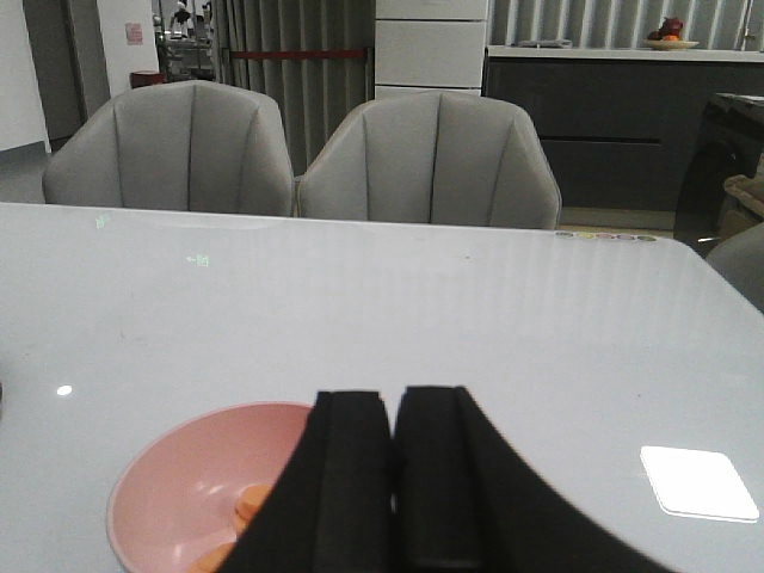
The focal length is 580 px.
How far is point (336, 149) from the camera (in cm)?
111.8
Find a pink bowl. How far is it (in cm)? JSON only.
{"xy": [173, 498], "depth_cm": 36.5}
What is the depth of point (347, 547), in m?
0.072
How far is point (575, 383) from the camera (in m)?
0.508
